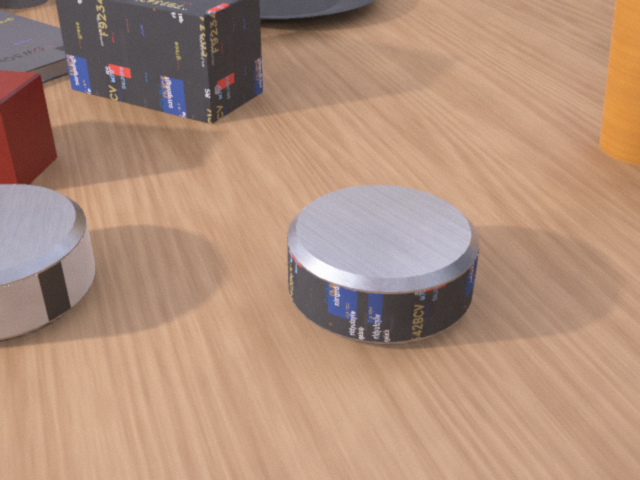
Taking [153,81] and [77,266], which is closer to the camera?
[77,266]

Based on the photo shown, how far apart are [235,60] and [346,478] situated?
1.076 ft

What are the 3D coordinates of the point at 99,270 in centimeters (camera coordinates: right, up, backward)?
(-10.7, -1.5, -37.3)

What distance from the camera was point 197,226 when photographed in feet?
1.336

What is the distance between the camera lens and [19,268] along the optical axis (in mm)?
316

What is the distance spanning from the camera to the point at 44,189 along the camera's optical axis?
0.369 meters

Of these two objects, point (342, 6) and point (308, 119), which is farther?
point (342, 6)

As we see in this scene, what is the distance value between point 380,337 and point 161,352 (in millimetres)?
92

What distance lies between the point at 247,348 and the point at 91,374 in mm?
64

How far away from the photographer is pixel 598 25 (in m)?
0.694

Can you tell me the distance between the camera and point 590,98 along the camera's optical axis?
55.3 cm

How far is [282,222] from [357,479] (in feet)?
0.567

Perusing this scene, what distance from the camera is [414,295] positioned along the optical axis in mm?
310

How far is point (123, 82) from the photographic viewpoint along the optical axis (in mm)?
535

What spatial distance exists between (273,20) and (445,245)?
1.385 feet

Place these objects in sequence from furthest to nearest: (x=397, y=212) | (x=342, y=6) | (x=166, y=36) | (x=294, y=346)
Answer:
1. (x=342, y=6)
2. (x=166, y=36)
3. (x=397, y=212)
4. (x=294, y=346)

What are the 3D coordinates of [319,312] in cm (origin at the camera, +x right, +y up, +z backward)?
(0.0, -3.1, -32.7)

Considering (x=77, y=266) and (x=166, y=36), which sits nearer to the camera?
(x=77, y=266)

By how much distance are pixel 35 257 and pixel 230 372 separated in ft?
0.309

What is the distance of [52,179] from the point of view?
0.450 m

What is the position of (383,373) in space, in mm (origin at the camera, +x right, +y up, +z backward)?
(26, -54, -313)

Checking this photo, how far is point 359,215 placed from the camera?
1.146 ft

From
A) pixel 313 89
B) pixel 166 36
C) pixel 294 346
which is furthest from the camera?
pixel 313 89
